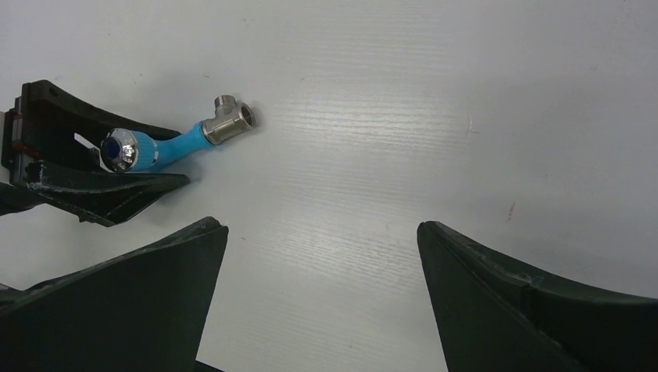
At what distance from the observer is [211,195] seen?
0.349 meters

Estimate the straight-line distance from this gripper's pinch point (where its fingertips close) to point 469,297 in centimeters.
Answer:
7.0

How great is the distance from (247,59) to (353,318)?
0.268 metres

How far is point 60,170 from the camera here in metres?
0.256

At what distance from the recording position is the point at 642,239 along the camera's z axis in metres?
0.230

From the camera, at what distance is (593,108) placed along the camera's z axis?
0.237 m

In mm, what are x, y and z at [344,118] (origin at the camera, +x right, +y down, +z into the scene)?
(16, -59, 300)

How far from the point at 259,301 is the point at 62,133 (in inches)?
9.14

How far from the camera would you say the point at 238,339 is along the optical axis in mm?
345

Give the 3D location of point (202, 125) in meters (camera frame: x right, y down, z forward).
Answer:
(-0.118, -0.056, 0.317)

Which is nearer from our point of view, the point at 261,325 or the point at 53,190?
the point at 53,190

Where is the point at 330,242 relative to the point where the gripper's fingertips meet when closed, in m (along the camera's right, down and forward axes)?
(0.007, 0.035, 0.158)

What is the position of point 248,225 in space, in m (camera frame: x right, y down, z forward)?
(-0.078, 0.041, 0.335)

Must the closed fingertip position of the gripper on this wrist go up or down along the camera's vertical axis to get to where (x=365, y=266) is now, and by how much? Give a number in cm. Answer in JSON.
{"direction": "down", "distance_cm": 5.5}

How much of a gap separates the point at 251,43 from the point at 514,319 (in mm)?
327

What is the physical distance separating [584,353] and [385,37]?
0.905 feet

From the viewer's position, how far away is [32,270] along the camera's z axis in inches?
17.78

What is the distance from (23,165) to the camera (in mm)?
248

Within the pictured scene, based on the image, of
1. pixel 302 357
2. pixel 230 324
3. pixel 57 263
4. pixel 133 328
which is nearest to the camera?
pixel 133 328

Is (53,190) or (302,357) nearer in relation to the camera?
(53,190)

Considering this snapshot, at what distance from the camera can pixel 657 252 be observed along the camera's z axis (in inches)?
8.97

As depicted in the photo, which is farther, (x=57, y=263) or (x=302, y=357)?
(x=57, y=263)

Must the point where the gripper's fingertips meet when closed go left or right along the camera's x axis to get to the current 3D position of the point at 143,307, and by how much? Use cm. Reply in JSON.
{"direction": "left", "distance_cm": 4.4}

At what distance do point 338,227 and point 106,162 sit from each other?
0.211 metres

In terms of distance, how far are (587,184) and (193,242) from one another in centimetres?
26.7

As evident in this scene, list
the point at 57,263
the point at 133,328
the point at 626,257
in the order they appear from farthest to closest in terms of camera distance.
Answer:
1. the point at 57,263
2. the point at 626,257
3. the point at 133,328

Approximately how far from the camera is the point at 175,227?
367mm
